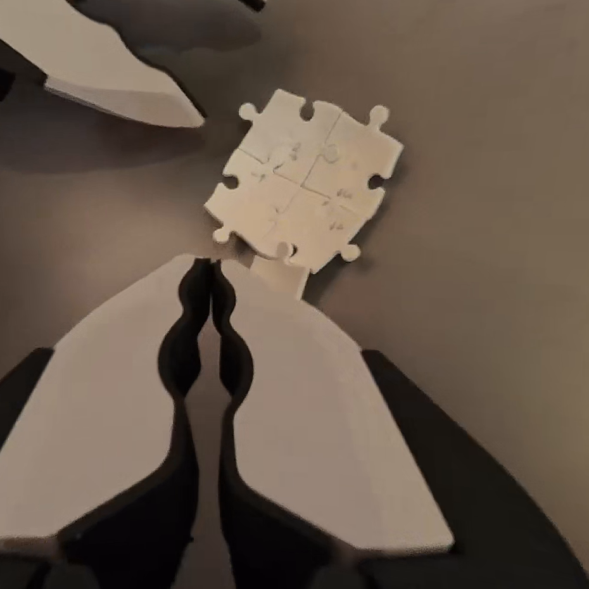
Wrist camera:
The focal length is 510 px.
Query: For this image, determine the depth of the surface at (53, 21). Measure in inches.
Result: 5.6 inches
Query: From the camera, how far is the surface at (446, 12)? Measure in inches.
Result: 7.4 inches
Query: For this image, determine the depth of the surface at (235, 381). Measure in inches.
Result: 3.9 inches
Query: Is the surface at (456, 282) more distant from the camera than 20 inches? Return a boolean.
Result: False
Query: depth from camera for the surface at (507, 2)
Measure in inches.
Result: 7.2 inches
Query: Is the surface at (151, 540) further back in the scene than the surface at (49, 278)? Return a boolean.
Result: False
